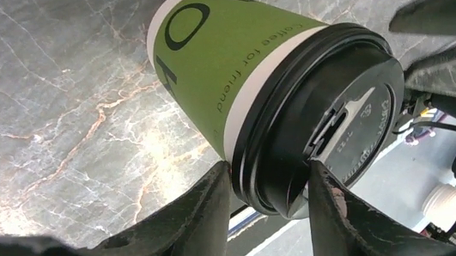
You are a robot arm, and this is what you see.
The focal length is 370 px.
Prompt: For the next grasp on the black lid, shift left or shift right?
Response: Right

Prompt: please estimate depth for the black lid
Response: ~5.0 inches

